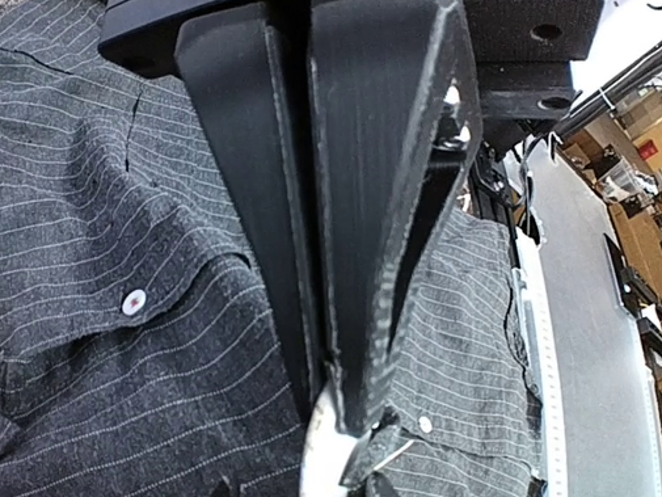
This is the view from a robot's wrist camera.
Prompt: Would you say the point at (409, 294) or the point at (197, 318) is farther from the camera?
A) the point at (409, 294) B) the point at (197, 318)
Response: B)

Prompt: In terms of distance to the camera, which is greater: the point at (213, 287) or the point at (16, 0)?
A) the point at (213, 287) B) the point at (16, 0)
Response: B)

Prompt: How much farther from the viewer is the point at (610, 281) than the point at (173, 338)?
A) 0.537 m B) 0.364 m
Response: A)

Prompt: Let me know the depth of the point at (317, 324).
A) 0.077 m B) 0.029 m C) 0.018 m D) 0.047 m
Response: A)

